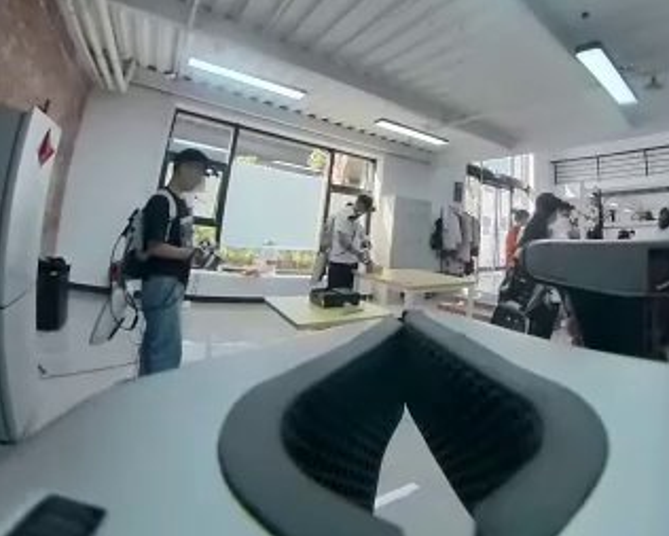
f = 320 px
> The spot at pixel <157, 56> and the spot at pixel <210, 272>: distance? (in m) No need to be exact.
2.81 meters
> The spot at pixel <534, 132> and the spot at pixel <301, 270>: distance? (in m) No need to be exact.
4.19 meters
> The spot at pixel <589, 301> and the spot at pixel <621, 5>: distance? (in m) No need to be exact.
2.61 meters
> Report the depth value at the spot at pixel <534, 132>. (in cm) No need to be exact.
379 centimeters
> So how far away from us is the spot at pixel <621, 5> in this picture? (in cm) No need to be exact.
110 centimeters
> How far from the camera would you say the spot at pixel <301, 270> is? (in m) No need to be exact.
5.24 meters
